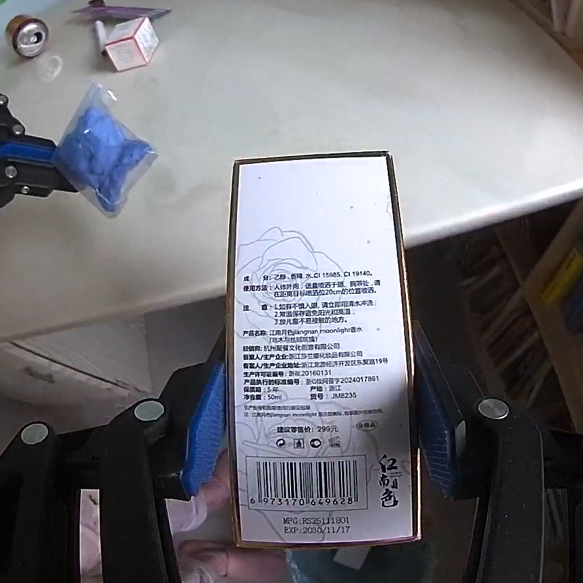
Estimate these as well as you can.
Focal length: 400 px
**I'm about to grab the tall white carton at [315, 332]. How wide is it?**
Approximately 4.7 cm.

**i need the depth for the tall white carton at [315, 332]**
The tall white carton at [315, 332] sits about 10.0 cm away.

